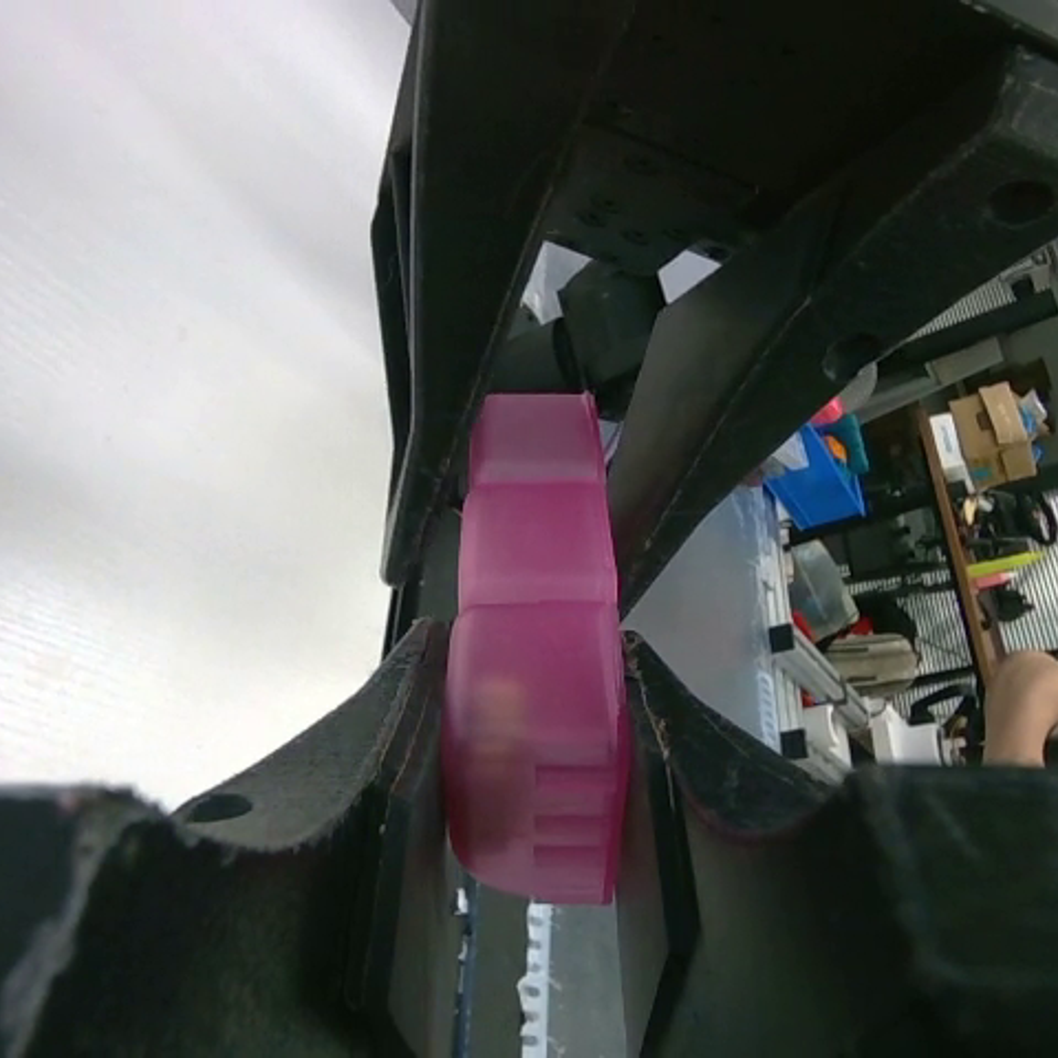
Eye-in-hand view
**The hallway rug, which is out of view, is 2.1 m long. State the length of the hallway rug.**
2.1 m

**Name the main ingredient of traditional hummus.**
Chickpeas

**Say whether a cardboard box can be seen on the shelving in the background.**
Yes, there is one.

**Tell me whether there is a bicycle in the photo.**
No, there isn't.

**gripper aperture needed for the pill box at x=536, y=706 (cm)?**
2.3 cm

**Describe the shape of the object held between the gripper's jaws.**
It is a long, narrow shape divided into sections, with a rounded corner at its near end.

